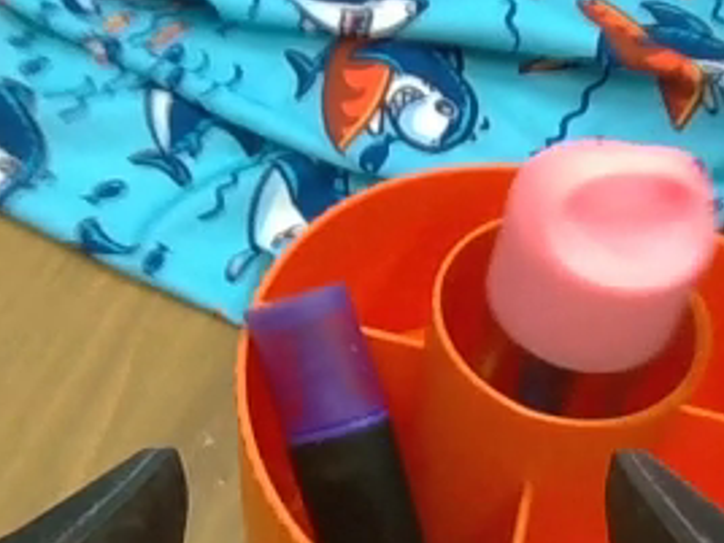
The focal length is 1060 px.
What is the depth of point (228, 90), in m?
0.41
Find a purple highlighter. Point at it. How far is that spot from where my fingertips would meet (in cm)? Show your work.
Where the fingertips would meet: pixel (394, 476), depth ≈ 14.9 cm
Purple highlighter: pixel (309, 341), depth ≈ 24.3 cm
Forward = object depth − fingertip depth = 24.3 − 14.9 = 9.4 cm
Right of the fingertips ≈ -2.3 cm
Down from the fingertips ≈ -1.9 cm
Total distance = √(forward² + right² + down²) = √(9.4² + (-2.3)² + (-1.9)²) = 9.9 cm
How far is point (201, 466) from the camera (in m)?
0.34
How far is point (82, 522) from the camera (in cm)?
11.3
